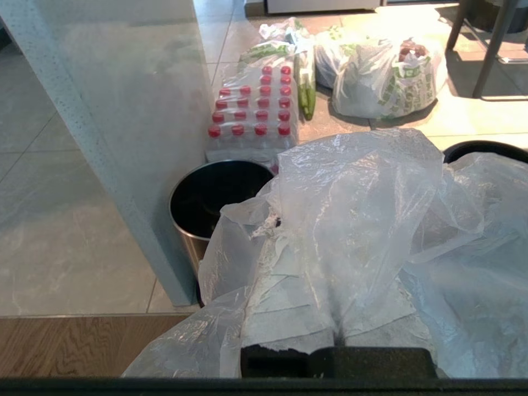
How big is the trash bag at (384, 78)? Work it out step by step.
Physical size ≈ 38.1 cm
Edges: (335, 80), (445, 77)
Size in pixels = √((445 - 335)² + (80 - 77)²) = 110 px
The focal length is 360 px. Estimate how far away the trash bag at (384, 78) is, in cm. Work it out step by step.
Distance = focal length · physical size / size in pixels = 360 · 38.1 / 110 = 124.7 cm
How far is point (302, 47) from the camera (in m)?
1.367
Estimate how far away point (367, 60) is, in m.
1.194
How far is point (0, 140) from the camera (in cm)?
130.0
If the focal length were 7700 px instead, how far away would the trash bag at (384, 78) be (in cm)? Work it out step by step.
Distance = focal length · physical size / size in pixels = 7700 · 38.1 / 110 = 2667.0 cm
